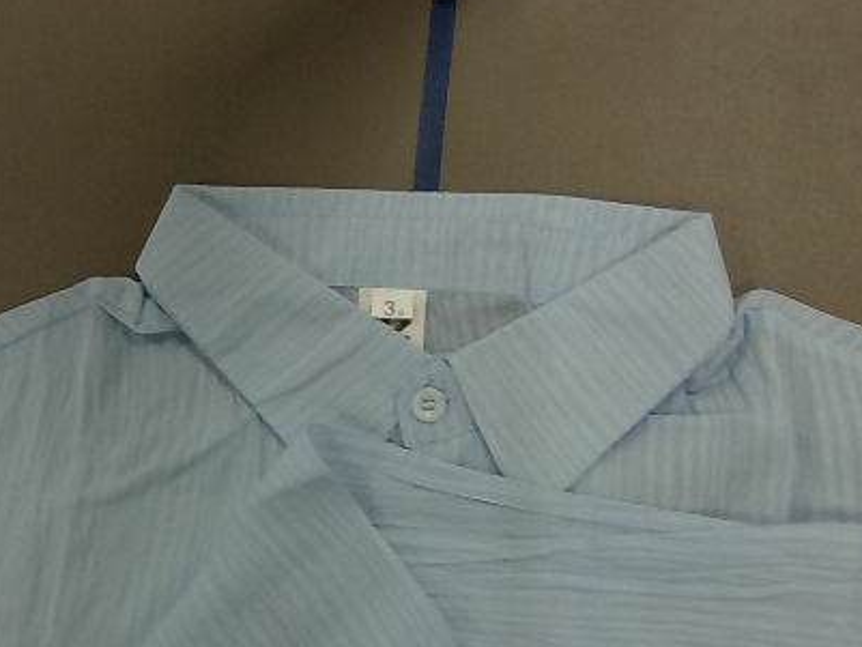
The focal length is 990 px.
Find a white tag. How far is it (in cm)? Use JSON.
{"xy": [396, 306], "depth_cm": 36.5}
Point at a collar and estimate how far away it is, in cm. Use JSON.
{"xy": [624, 291], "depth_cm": 35.4}
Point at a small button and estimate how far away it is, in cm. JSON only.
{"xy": [428, 403], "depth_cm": 35.3}
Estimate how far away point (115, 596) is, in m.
0.348
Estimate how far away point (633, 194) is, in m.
0.371
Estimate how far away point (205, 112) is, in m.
0.399
